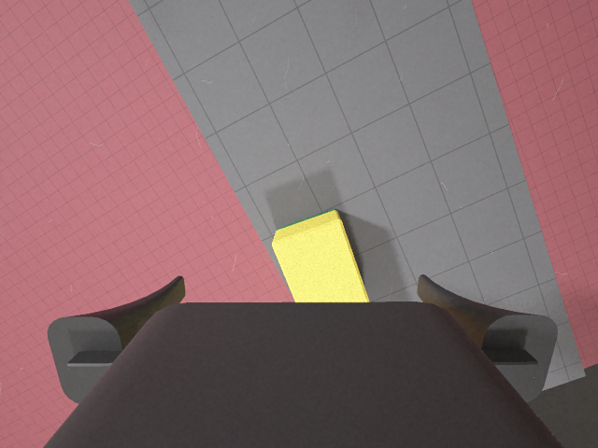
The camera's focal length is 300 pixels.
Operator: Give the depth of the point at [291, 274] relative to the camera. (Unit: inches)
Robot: 9.5 in
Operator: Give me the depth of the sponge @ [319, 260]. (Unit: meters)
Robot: 0.238 m
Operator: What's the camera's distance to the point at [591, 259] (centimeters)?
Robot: 27.5 cm
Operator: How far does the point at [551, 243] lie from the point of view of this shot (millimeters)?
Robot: 272 mm
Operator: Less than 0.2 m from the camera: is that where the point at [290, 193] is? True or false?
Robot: false
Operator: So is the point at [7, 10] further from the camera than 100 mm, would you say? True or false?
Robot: true
